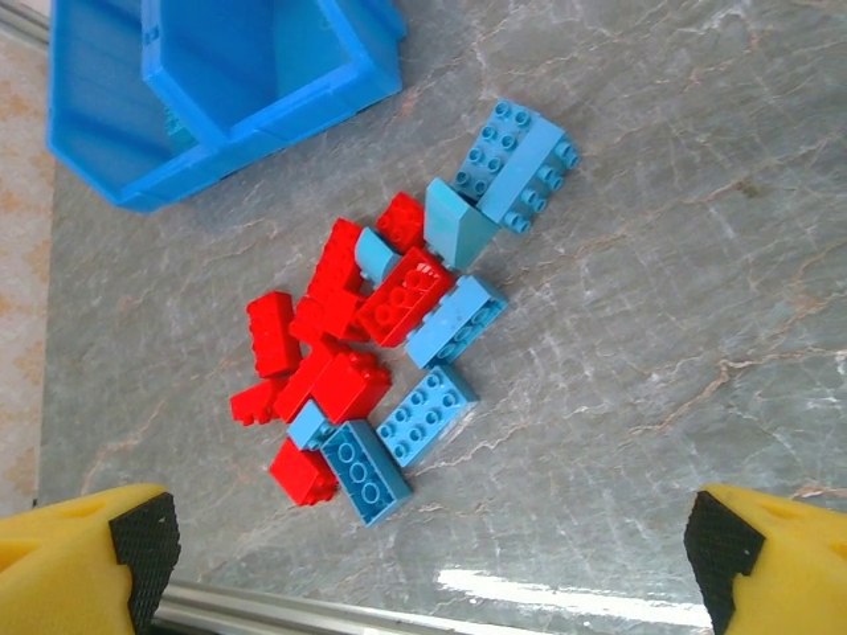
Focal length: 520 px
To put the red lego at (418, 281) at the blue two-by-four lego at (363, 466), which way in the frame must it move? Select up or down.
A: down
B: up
A: down
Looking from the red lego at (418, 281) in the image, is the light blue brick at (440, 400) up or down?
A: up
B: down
B: down
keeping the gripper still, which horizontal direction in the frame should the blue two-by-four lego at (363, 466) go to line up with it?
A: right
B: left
A: right
